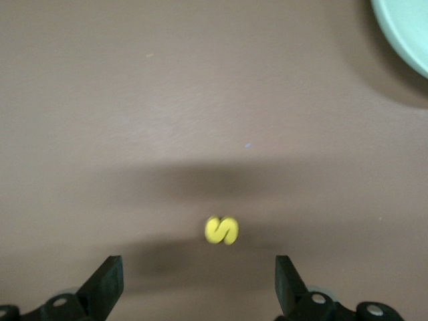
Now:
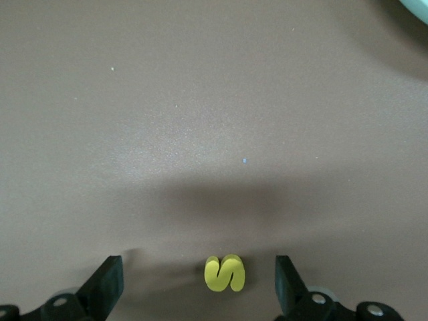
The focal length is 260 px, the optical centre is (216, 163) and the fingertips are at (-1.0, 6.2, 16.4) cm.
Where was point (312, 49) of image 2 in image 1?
[311, 62]
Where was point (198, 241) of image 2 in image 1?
[201, 205]
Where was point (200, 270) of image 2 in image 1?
[202, 226]
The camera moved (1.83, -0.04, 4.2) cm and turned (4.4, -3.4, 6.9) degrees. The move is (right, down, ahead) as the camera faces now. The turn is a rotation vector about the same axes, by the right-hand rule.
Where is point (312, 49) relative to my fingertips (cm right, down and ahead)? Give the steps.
In image 1: (311, 62)
Lens distortion: small
Without the rotation = (311, 62) rotated by (-4.4, 3.4, -6.9) degrees = (314, 71)
Shift in y = 71 - 49 = 22 px
Pixels from centre = 71 - 163 = -92 px
Depth = (focal length × move down - pixels from centre × move ahead) / shift = (260 × (-0.04) - (-92) × 4.2) / 22 = (-10.4 - (-386.4)) / 22 = 376 / 22 = 17.1 cm
Right of the camera = (x - centre x) × depth / focal length = (312 - 216) × 17.1 / 260 = 6.3 cm
Down from the camera = (y - centre y) × depth / focal length = (49 - 163) × 17.1 / 260 = -7.5 cm
Offset = (right, down, depth) - fingertips = (6.3, -7.5, 17.1) - (-1.0, 6.2, 16.4) = (7.3, -13.7, 0.7) cm
Between the fingers? no
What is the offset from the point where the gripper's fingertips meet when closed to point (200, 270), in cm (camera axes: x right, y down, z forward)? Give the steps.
In image 1: (202, 226)
Lens distortion: small
Without the rotation = (202, 226) rotated by (-4.4, 3.4, -6.9) degrees = (226, 248)
Shift in x = 226 - 200 = 26 px
Pixels from centre = 226 - 216 = 10 px
Depth = (focal length × move right - pixels from centre × move ahead) / shift = (260 × 1.83 - 10 × 4.2) / 26 = (475.8 - 42) / 26 = 433.8 / 26 = 16.7 cm
Right of the camera = (x - centre x) × depth / focal length = (200 - 216) × 16.7 / 260 = -1.0 cm
Down from the camera = (y - centre y) × depth / focal length = (270 - 163) × 16.7 / 260 = 6.9 cm
Offset = (right, down, depth) - fingertips = (-1.0, 6.9, 16.7) - (-1.0, 6.2, 16.4) = (0.0, 0.7, 0.3) cm
Between the fingers? yes
